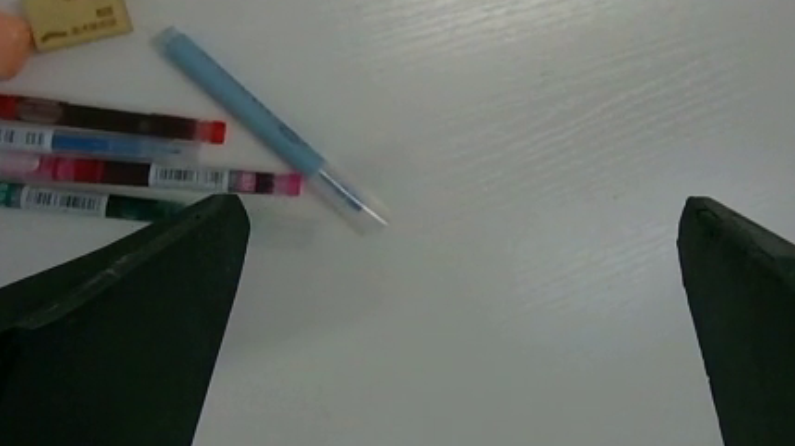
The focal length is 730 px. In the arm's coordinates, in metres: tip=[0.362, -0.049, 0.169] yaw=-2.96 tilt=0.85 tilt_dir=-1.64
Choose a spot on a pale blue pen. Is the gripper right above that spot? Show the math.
Pale blue pen: at (347, 198)
Spot straight below the gripper: (367, 141)
Error right in the picture ~ -0.009 m
Error up in the picture ~ -0.024 m
Picture right, in the arm's axes = (cos(yaw), sin(yaw)) = (cos(-2.96), sin(-2.96)) = (-0.984, -0.181)
Picture up, in the arm's axes = (-sin(yaw), cos(yaw)) = (0.181, -0.984)
Move = error right * picture right + error up * picture up = -0.009 * (-0.984, -0.181) + (-0.024) * (0.181, -0.984) = (0.005, 0.025) m
New position = tip + move = (0.362, -0.049) + (0.005, 0.025) = (0.367, -0.024) m
Distance to move = sqrt(0.005**2 + 0.025**2) = 0.025 m
Lined up (within 0.02 m)? 0.025 >= 0.02, so no
